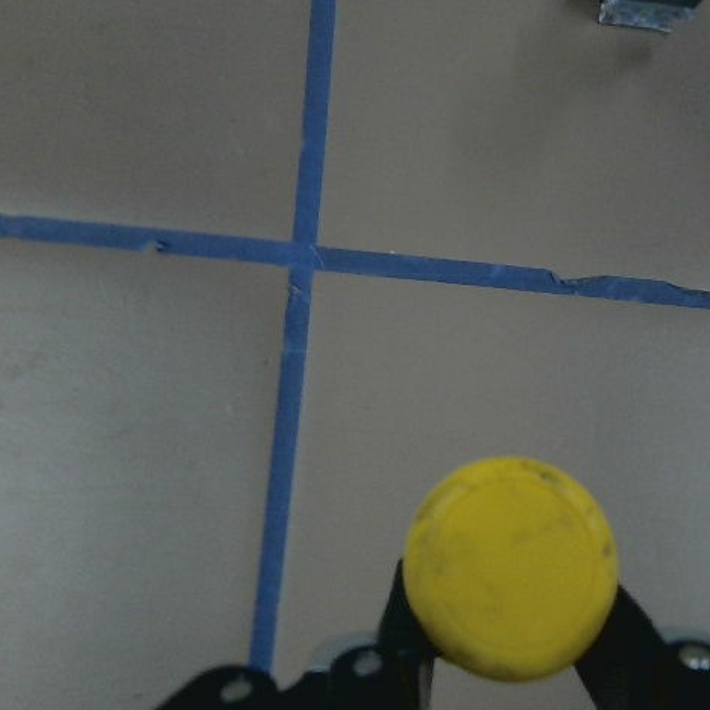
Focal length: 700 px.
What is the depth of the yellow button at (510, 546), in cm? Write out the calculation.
Physical span ≈ 3.9 cm
Opposite edges: (510, 457), (510, 680)
Span in pixels = 680 − 457 = 223 px
Distance = focal length × physical span ÷ span in pixels = 700 × 3.9 ÷ 223 = 12.2 cm
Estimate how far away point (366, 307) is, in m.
0.29
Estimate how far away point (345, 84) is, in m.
0.29
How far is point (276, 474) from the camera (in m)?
0.29
